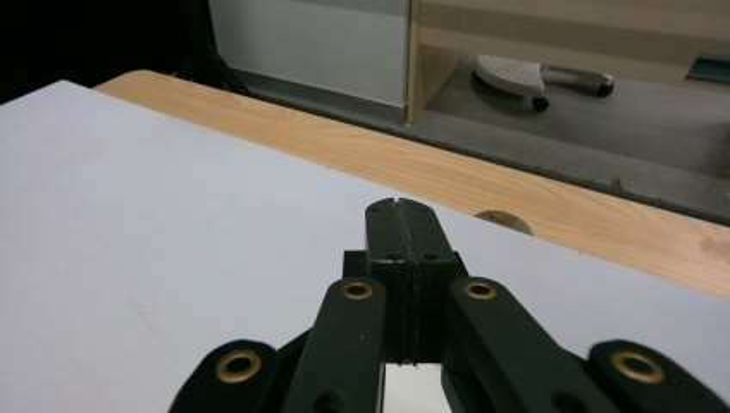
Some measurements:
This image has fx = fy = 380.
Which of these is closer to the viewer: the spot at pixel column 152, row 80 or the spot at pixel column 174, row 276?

Going with the spot at pixel column 174, row 276.

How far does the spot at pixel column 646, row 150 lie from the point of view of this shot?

53.5 inches from the camera.

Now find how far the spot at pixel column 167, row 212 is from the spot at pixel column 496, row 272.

Best guess: 9.7 inches.

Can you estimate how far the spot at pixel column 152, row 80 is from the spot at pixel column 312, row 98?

Somewhere around 45.3 inches.

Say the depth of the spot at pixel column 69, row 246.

It's roughly 10.5 inches from the lens.

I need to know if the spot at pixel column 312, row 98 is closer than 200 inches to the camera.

yes

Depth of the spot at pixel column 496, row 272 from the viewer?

That's 9.5 inches.

